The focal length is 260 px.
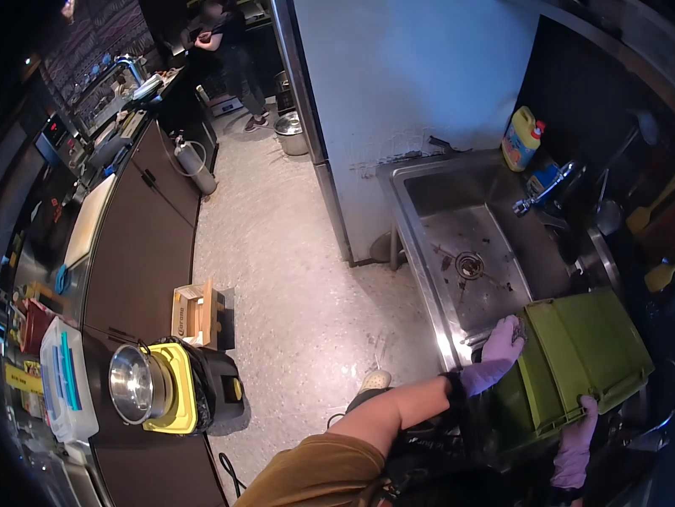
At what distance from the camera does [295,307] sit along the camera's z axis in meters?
1.42

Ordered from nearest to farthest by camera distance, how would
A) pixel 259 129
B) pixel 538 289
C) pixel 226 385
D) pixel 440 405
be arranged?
pixel 440 405
pixel 538 289
pixel 226 385
pixel 259 129

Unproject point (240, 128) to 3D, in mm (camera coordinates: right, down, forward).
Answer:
(-1047, -1302, 2370)

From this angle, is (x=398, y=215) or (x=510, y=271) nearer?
(x=398, y=215)

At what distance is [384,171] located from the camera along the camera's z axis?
0.80m

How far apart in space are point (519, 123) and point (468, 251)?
51.3cm

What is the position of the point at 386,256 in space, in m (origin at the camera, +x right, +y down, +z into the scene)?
(0.257, 0.014, 1.347)

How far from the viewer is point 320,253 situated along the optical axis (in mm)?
1555

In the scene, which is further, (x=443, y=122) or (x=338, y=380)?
(x=338, y=380)

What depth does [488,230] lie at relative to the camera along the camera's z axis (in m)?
0.92

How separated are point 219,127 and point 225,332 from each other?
2.24 metres

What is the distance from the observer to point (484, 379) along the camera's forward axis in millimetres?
353

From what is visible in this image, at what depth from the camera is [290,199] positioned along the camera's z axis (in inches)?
69.89

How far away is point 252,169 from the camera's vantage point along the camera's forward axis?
2.03 meters

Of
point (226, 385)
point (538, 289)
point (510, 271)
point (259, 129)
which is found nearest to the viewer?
point (538, 289)

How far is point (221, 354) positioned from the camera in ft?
4.17

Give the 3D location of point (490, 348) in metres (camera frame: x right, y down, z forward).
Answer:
(0.285, 0.180, 0.405)

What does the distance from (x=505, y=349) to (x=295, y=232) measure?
1424 mm

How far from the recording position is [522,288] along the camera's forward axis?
77.1 centimetres

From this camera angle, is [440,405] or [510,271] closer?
[440,405]

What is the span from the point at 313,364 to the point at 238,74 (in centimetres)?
219.9

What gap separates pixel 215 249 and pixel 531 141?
1.84 meters

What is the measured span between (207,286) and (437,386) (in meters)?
1.23
